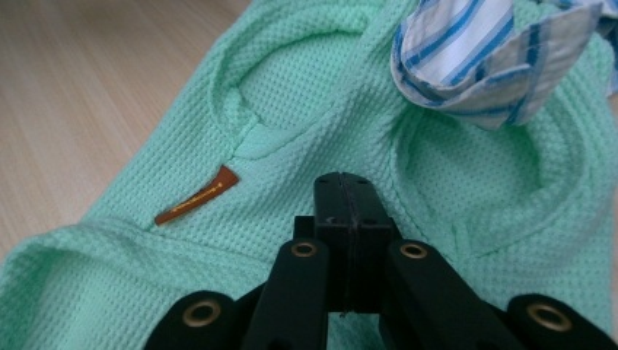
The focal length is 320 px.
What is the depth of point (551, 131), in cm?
11.4
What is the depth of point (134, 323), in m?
0.104
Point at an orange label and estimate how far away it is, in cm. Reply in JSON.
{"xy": [197, 197], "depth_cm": 12.4}
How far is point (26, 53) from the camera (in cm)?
17.4
